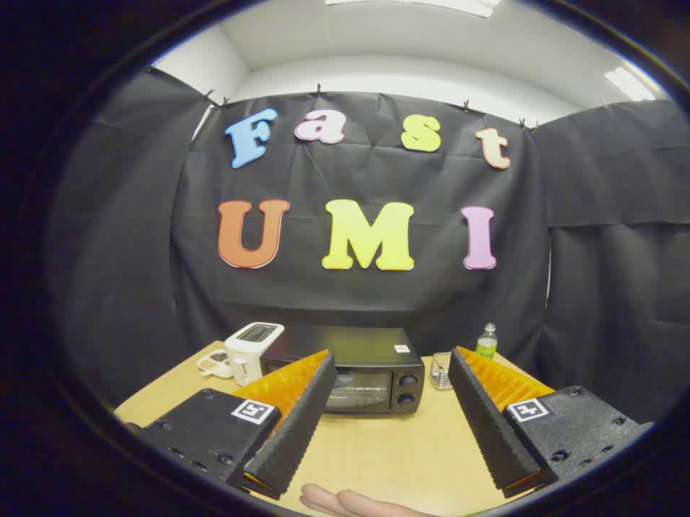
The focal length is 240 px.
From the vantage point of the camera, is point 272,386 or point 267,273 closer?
point 272,386

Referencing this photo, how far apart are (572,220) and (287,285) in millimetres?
1303

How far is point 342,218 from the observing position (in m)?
0.923

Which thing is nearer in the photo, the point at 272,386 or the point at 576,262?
the point at 272,386

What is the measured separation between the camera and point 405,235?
90.8 centimetres

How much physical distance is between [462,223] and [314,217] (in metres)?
0.610

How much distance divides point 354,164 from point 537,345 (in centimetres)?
133.5

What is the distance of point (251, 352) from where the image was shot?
0.491 metres

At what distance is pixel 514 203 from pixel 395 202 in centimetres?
58.7

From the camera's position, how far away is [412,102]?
0.980m

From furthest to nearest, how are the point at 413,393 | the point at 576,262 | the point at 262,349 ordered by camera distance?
the point at 576,262, the point at 262,349, the point at 413,393

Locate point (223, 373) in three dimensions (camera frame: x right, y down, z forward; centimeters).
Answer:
(-38.6, 37.5, 55.1)

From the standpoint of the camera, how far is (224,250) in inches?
35.18

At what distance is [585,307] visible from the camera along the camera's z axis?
22.69 inches

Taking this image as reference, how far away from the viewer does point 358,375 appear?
39.4 centimetres

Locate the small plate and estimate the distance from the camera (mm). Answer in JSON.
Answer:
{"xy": [212, 365], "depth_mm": 590}

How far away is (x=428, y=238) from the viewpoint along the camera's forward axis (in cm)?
90.0

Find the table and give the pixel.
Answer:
(387, 444)

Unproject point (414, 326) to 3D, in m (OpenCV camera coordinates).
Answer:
(0.260, 0.302, 0.844)
